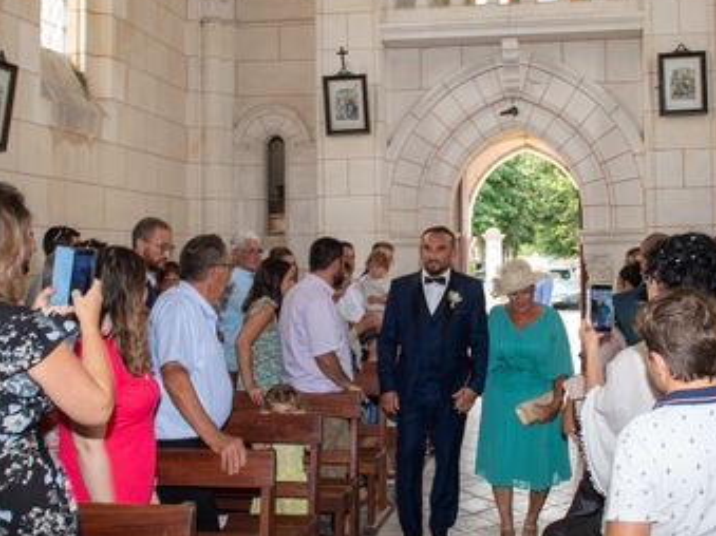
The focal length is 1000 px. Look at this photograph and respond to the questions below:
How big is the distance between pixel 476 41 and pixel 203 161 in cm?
372

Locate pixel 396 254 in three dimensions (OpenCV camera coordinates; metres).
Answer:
(0.42, -0.15, 10.90)

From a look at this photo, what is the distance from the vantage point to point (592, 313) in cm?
347

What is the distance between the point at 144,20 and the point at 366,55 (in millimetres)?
2476

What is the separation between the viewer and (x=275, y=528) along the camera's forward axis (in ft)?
14.4

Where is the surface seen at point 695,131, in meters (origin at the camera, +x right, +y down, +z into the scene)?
(3.46, -1.39, 10.02)

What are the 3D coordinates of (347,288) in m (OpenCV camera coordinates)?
(-0.09, 0.16, 8.49)

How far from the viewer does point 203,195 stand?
12319 millimetres

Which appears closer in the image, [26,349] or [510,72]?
[26,349]

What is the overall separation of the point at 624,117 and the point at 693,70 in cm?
99

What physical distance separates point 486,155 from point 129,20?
6.16 meters

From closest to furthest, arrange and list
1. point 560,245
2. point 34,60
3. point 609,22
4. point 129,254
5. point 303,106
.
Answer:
point 129,254 → point 34,60 → point 609,22 → point 303,106 → point 560,245

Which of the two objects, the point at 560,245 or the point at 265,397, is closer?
the point at 265,397

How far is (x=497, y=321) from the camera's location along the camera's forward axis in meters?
5.67

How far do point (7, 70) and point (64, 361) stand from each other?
624 cm

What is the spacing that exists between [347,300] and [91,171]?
3.23 m

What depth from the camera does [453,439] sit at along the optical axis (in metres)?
5.70

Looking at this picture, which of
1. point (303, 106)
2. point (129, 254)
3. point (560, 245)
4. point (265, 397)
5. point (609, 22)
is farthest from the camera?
point (560, 245)

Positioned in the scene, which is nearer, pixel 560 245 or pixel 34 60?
pixel 34 60

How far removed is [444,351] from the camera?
18.8ft

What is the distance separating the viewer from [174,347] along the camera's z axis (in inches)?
166

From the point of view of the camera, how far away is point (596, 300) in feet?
11.5

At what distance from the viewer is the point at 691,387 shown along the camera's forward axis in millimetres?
2292
